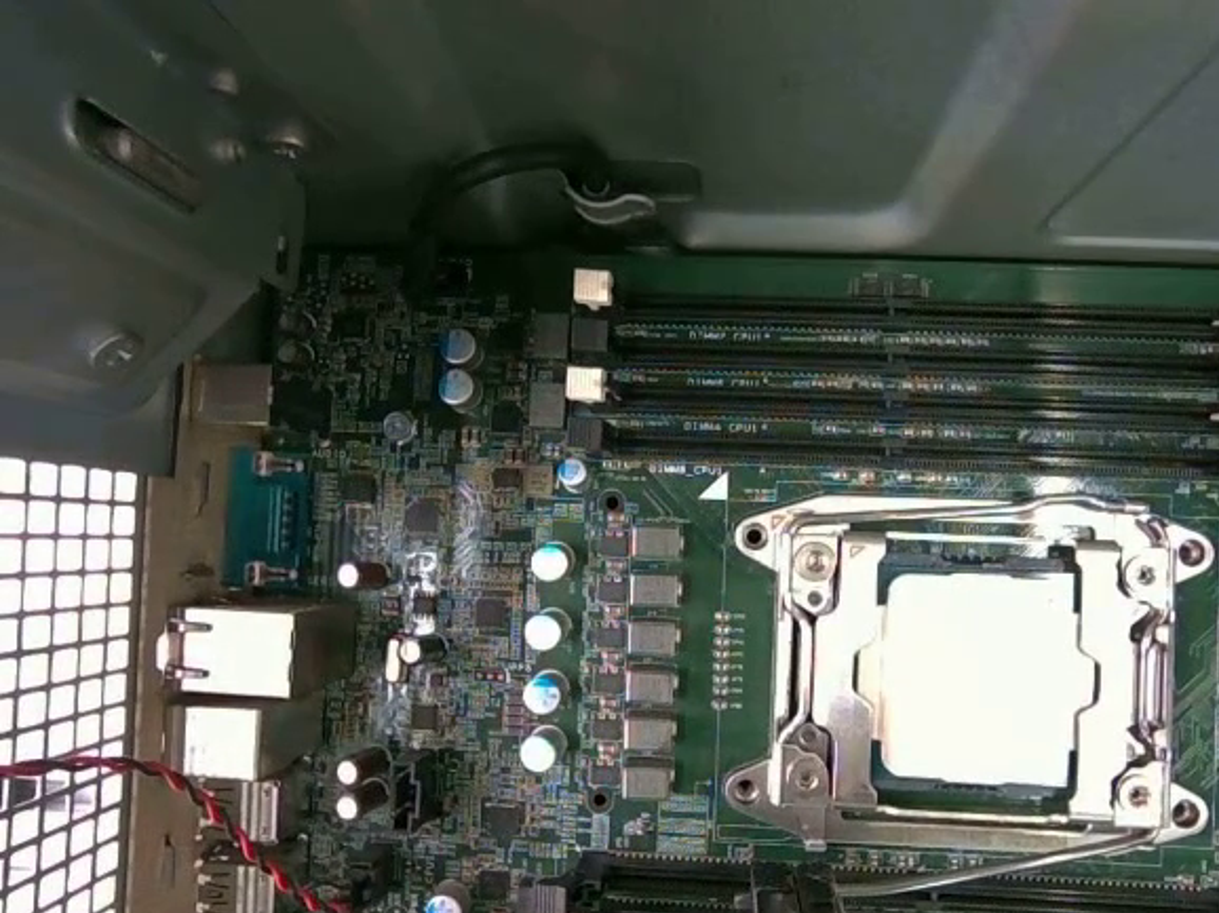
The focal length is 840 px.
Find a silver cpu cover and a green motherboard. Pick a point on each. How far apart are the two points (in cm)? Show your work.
Silver cpu cover: pixel (973, 654), depth ≈ 17.5 cm
Green motherboard: pixel (433, 486), depth ≈ 19.1 cm
Offset in the image plane ≈ 12.3 cm
Depth offset = 19.1 - 17.5 = 1.6 cm
Total distance = sqrt(offset in the image plane^2 + depth offset^2) = sqrt(12.3^2 + 1.6^2) = 12.4 cm
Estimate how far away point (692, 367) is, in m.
0.187
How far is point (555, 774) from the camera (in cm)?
18.8
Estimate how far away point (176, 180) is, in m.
0.121
